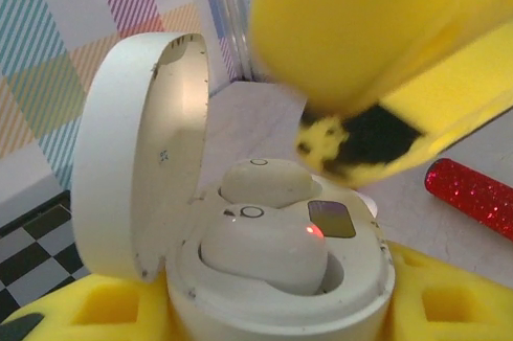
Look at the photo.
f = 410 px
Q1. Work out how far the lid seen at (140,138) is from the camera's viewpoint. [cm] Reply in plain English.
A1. Relative to the camera, the lid seen at (140,138) sits at a depth of 5 cm.

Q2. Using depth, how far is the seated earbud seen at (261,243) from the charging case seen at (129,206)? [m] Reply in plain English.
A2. The segment joining the seated earbud seen at (261,243) and the charging case seen at (129,206) has a length of 0.02 m.

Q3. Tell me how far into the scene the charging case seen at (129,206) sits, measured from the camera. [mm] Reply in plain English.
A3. The charging case seen at (129,206) has a depth from the camera of 50 mm.

